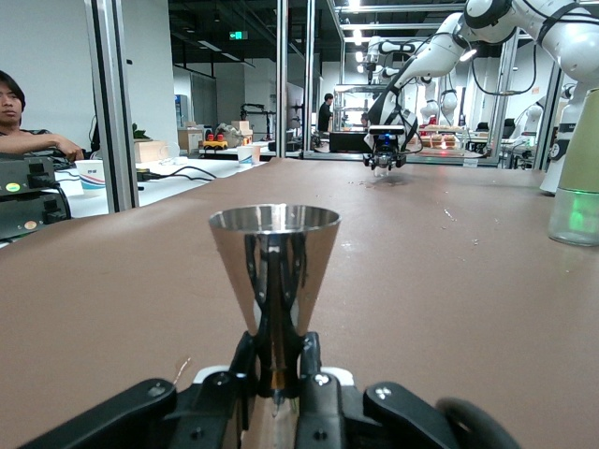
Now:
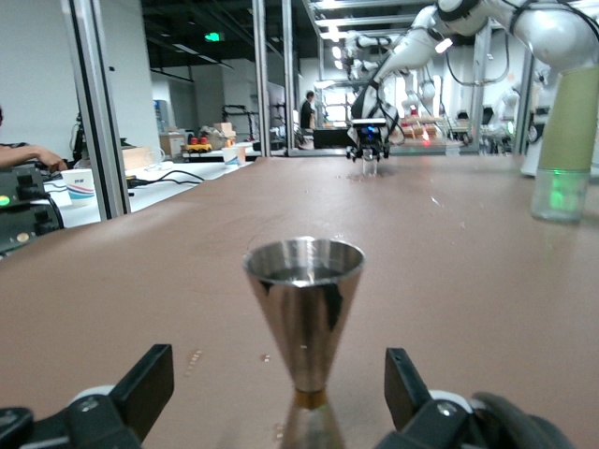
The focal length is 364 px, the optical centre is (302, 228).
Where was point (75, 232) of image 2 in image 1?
[81, 223]
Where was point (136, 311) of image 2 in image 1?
[131, 310]
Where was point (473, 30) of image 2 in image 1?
[500, 39]
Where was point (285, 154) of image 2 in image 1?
[300, 156]
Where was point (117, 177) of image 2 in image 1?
[127, 170]
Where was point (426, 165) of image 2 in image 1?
[442, 175]
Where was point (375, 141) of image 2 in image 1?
[392, 148]
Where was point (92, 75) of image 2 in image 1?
[108, 67]
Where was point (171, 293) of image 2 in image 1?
[169, 293]
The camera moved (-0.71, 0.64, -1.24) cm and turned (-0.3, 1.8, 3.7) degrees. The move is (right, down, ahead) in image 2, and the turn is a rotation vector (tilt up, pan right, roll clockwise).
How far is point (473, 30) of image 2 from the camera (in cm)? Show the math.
In image 1: (500, 39)
Lens distortion: small
Corrected for the turn = (500, 39) rotated by (0.3, -1.8, -3.7) degrees = (474, 28)
Shift in y = 28 - 30 = -2 px, too small to triangulate
Depth ≈ 94.5 cm
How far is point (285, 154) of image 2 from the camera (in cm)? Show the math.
In image 1: (300, 156)
Lens distortion: small
Corrected for the turn = (300, 156) rotated by (0.3, -1.8, -3.7) degrees = (284, 155)
Shift in x = 284 - 285 = -1 px, too small to triangulate
Depth ≈ 236.4 cm
